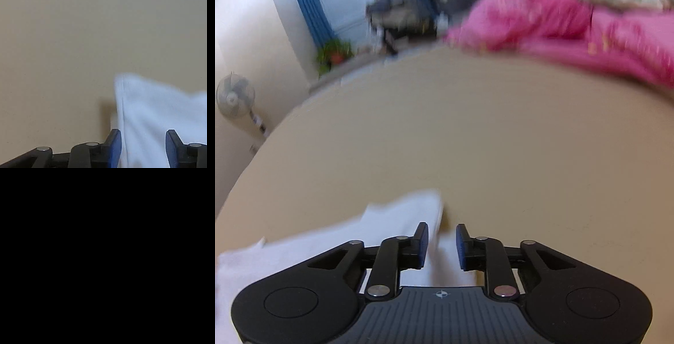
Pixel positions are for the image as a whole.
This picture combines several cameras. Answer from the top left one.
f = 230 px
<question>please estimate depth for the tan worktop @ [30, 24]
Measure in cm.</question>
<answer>about 32.5 cm</answer>
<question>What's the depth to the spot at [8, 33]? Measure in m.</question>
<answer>about 0.302 m</answer>
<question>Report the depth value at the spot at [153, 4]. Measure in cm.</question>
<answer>about 45.2 cm</answer>
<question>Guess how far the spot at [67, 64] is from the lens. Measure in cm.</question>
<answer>about 29.6 cm</answer>
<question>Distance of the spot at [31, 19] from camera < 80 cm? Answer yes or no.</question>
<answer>yes</answer>
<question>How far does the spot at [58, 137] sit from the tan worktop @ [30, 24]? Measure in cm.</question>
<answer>about 18.5 cm</answer>
